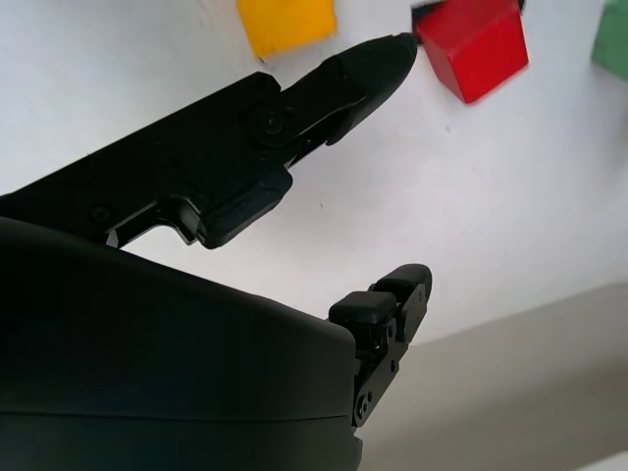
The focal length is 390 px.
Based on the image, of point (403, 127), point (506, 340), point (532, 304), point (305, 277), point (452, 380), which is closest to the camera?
point (403, 127)

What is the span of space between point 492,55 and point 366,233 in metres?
0.22

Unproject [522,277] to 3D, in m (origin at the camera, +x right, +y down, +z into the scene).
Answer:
(0.325, 0.066, 0.624)

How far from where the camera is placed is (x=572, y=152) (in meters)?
0.41

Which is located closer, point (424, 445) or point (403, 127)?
point (403, 127)

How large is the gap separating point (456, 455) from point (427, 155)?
77.0 cm

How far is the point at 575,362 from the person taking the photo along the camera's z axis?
983 millimetres

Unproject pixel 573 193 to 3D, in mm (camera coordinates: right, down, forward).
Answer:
(311, -53, 474)

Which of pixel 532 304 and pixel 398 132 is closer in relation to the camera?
pixel 398 132

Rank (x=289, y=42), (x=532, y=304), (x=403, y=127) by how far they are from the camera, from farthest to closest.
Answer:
(x=532, y=304), (x=403, y=127), (x=289, y=42)

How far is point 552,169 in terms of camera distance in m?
0.43

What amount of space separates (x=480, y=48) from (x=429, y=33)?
36mm

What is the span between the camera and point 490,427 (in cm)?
89.2

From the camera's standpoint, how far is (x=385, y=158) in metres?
0.35

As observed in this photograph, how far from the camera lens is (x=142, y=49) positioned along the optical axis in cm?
22.8

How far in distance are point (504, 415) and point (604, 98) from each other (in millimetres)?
798

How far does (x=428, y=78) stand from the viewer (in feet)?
0.97

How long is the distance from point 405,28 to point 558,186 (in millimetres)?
307

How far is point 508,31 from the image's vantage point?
23.0 cm

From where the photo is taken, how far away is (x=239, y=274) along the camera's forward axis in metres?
0.42

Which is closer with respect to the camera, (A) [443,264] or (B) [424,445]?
(A) [443,264]

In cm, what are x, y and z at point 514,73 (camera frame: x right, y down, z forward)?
(12.8, -10.9, 25.4)

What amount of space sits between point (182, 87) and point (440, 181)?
25.7cm
